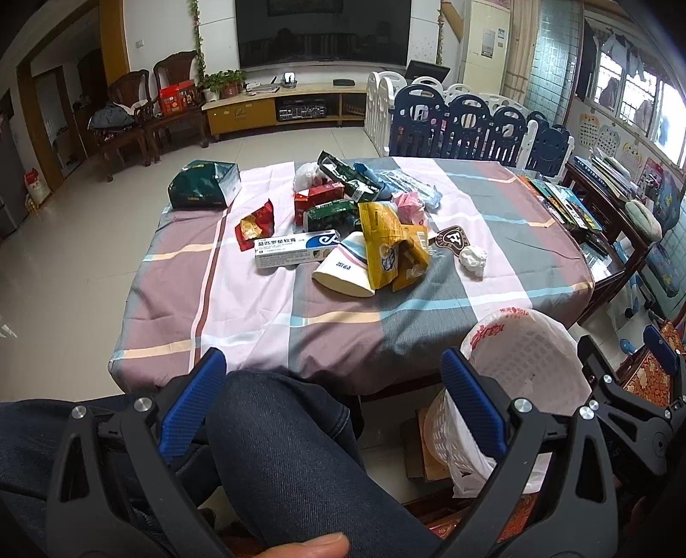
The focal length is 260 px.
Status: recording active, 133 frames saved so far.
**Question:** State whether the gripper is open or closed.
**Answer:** The gripper is open.

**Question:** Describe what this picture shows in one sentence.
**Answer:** A gripper's view of a living room where a table with a plaid cloth holds a pile of empty packets and boxes, with a lined waste bin beside it.

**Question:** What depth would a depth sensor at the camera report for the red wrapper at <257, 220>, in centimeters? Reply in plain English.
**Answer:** Approximately 44.4 cm.

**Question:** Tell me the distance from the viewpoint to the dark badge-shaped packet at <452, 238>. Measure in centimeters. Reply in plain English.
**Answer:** 44.0 cm from the camera.

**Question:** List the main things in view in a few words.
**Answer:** Table, packets, boxes, paper cup, waste bin, chairs, television

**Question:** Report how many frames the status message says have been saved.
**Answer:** 133 frames

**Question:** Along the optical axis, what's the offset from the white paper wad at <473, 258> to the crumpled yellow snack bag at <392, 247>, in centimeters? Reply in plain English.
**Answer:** Close to -6.5 cm.

